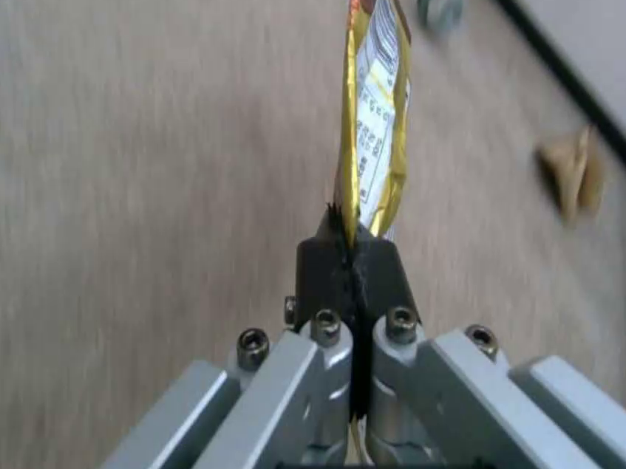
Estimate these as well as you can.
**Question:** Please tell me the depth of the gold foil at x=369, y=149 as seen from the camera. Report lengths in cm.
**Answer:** 14.1cm

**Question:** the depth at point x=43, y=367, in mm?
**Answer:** 144mm

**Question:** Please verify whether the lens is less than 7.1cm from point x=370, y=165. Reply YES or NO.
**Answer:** NO

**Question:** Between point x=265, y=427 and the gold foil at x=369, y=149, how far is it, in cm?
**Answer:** 9.8cm

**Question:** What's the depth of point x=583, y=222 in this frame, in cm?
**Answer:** 62.6cm

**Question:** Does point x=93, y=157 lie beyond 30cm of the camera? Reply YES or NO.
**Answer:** NO

